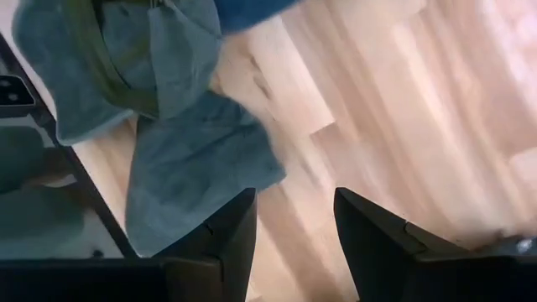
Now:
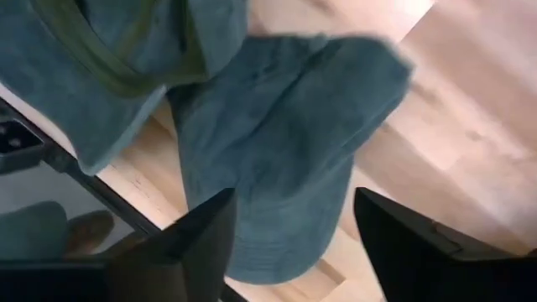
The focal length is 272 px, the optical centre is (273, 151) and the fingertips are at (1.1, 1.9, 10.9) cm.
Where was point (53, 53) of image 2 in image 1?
[66, 45]
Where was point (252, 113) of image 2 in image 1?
[191, 145]
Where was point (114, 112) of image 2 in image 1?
[94, 106]
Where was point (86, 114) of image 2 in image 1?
[75, 95]
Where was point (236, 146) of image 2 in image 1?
[171, 164]
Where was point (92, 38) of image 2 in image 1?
[100, 44]
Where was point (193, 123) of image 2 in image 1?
[146, 138]
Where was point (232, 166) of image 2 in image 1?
[162, 177]
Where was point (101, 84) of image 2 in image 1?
[94, 80]
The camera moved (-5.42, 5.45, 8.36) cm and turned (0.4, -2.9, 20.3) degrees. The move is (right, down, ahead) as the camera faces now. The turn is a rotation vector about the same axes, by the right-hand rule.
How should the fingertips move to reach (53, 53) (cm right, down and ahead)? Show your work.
In image 1: (66, 45)
Lens distortion: small
Corrected for the turn = (66, 45) rotated by (-0.4, 2.9, -20.3) degrees = (65, 124)
Disparity in y = 124 - 53 = 71 px
Pixels from centre = 124 - 151 = -27 px
Depth = (focal length * move down - pixels from centre * move ahead) / disparity = (272 * 5.45 - (-27) * 8.36) / 71 = (1482.4 - (-225.72)) / 71 = 1708.12 / 71 = 24.1 cm
Right of the camera ~ -19.8 cm
Down from the camera ~ -8.8 cm
From the fingertips = (right, down, depth) - fingertips = (-19.8, -8.8, 24.1) - (1.1, 1.9, 10.9) = (-20.9, -10.7, 13.2) cm
If I closed now, would that point be between the fingertips? no
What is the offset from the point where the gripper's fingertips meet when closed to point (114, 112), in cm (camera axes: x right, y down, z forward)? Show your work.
In image 1: (94, 106)
Lens distortion: small
Corrected for the turn = (94, 106) rotated by (-0.4, 2.9, -20.3) degrees = (109, 170)
Disparity in y = 170 - 112 = 58 px
Pixels from centre = 170 - 151 = 19 px
Depth = (focal length * move down - pixels from centre * move ahead) / disparity = (272 * 5.45 - 19 * 8.36) / 58 = (1482.4 - 158.84) / 58 = 1323.56 / 58 = 22.8 cm
Right of the camera = (x - centre x) * depth / focal length = (114 - 273) * 22.8 / 272 = -13.3 cm
Down from the camera = (y - centre y) * depth / focal length = (112 - 151) * 22.8 / 272 = -3.3 cm
From the fingertips = (right, down, depth) - fingertips = (-13.3, -3.3, 22.8) - (1.1, 1.9, 10.9) = (-14.4, -5.2, 11.9) cm
If I closed now, would that point be between the fingertips? no
